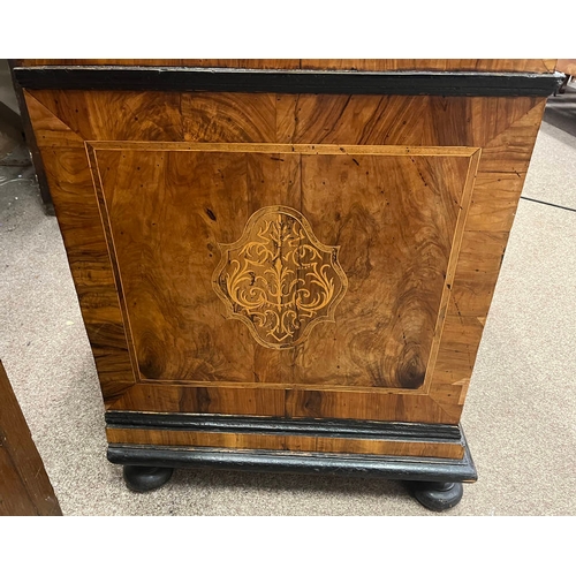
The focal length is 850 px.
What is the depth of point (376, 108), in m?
0.980
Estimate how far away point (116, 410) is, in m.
1.252
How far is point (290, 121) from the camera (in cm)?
99.5
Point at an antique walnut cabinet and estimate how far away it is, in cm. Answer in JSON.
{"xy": [286, 254], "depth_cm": 109.0}
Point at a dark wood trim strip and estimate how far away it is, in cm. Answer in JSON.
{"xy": [286, 80], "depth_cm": 96.2}
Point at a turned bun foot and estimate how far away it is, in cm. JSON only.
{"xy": [437, 494], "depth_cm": 129.9}
